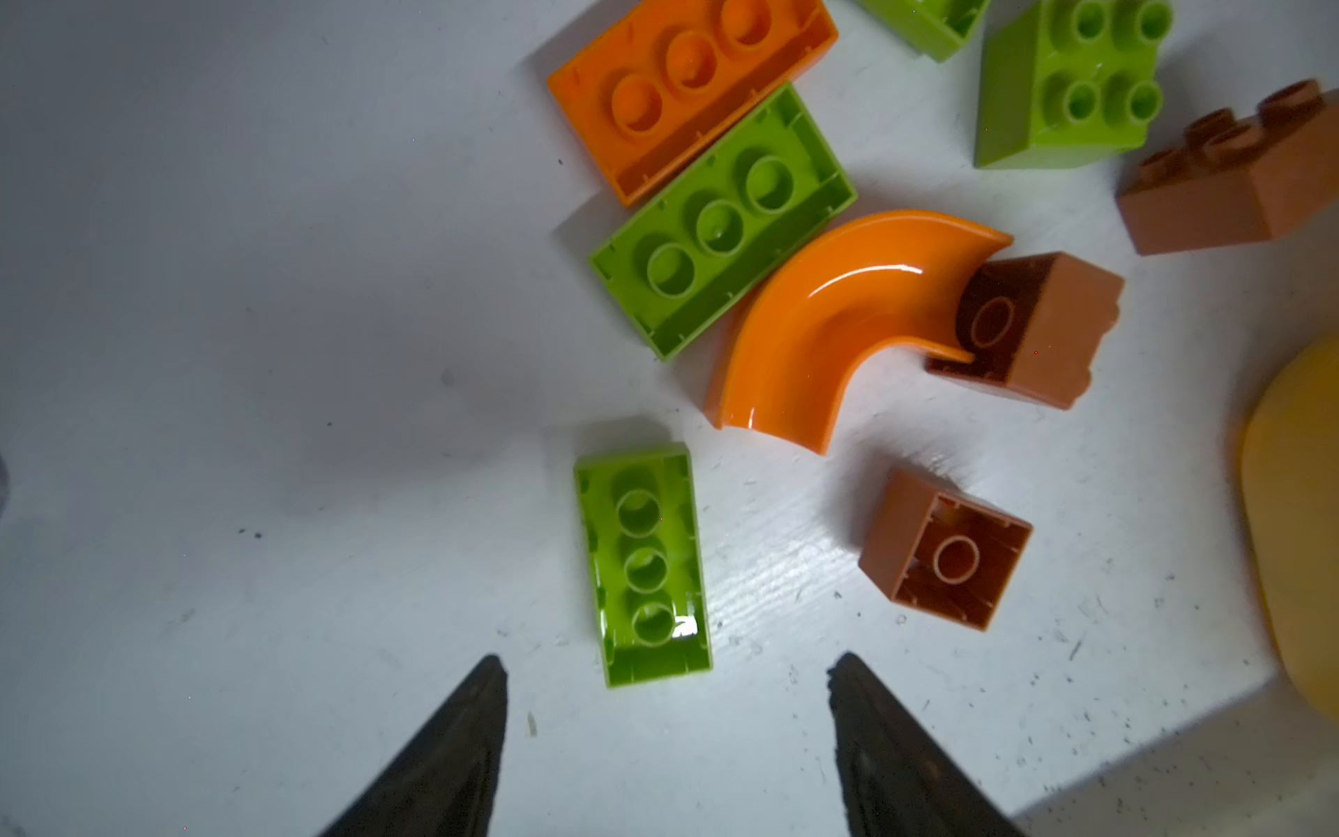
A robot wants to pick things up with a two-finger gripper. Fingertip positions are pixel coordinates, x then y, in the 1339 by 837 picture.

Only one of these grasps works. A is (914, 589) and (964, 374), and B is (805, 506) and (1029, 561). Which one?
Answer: B

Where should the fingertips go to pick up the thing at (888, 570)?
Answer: [[879, 628], [968, 433]]

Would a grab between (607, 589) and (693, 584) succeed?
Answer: No

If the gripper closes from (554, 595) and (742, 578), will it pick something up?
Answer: Yes

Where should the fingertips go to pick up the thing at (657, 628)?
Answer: [[555, 568], [734, 541]]

